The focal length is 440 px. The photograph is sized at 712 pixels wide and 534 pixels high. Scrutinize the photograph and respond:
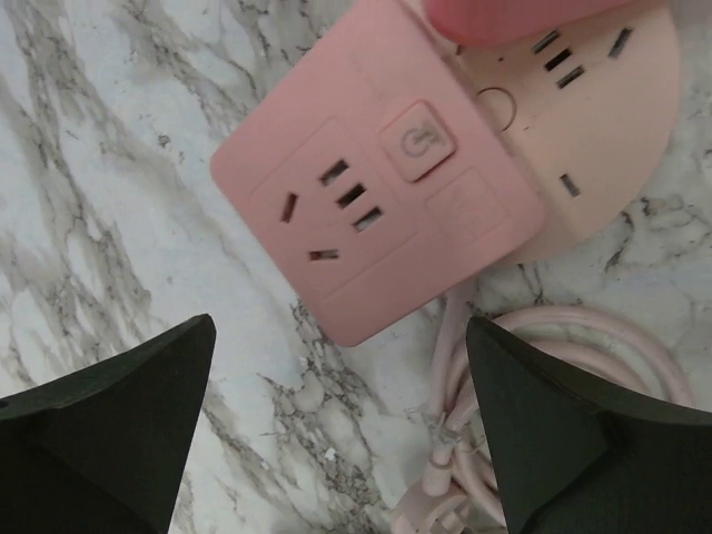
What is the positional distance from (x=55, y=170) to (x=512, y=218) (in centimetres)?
27.1

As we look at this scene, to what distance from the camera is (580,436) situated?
74 millimetres

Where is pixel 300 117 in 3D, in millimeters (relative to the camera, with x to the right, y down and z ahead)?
(-13, -35, 98)

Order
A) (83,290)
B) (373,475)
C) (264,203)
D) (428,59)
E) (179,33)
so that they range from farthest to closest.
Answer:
(83,290), (373,475), (179,33), (264,203), (428,59)

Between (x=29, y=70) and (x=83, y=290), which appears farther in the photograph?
(x=83, y=290)

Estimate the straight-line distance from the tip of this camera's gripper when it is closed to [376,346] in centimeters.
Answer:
6.3

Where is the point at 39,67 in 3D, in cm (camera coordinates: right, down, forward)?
(-17.5, -11.2, 23.6)

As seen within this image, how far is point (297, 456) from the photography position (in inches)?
9.66

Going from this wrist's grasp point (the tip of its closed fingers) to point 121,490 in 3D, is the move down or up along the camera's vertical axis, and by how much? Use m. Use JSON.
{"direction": "down", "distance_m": 0.027}

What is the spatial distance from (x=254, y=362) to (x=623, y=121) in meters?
0.20

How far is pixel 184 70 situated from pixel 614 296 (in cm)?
21.2

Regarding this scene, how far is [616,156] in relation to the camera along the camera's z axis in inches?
5.01

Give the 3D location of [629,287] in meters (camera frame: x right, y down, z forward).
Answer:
(0.101, 0.006, 0.162)

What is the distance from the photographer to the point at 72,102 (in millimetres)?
235

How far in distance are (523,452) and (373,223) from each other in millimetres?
63

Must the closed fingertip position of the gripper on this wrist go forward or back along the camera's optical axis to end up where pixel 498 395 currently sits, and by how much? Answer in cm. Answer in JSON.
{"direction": "back", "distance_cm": 3.3}

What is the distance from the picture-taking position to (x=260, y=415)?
0.809ft

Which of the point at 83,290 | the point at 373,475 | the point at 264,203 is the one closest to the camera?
the point at 264,203

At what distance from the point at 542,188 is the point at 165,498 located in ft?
0.46

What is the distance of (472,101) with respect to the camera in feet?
0.28

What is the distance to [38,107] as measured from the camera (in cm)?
24.4

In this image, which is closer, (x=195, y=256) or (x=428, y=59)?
(x=428, y=59)

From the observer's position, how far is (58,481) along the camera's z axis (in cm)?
7.2

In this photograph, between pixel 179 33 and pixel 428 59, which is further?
pixel 179 33

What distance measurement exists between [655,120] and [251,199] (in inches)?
4.48

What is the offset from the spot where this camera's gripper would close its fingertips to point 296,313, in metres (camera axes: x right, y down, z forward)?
(-0.025, 0.002, 0.070)

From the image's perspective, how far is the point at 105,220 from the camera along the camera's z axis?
0.818ft
